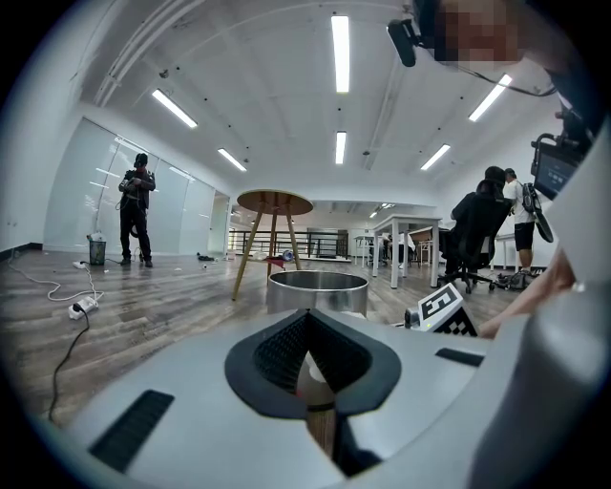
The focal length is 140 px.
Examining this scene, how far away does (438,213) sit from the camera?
13.827ft

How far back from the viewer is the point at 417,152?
10.929ft

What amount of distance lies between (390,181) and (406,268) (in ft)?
12.815

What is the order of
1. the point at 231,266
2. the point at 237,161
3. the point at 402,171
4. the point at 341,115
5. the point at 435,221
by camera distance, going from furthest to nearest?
the point at 402,171, the point at 237,161, the point at 341,115, the point at 231,266, the point at 435,221

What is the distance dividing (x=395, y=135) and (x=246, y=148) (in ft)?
14.981

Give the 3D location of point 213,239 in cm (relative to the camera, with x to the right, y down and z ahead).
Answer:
(-365.1, -14.6, 512.6)

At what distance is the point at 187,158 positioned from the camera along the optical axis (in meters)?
3.047

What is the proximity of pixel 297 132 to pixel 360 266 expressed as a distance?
4066 millimetres

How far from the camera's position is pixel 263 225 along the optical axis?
620.5 cm

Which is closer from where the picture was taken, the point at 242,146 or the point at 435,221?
the point at 435,221

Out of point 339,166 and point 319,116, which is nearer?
point 319,116

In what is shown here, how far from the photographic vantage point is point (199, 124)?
8.594 feet

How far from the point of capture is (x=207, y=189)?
407.2 cm

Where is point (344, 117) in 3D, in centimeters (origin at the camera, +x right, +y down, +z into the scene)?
(94.5, -310.4, 285.6)

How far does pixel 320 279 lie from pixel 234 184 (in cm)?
630.9

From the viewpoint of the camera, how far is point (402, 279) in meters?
1.824

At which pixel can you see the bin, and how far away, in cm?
(316,291), 23.2 cm

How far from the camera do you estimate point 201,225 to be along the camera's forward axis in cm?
405.7
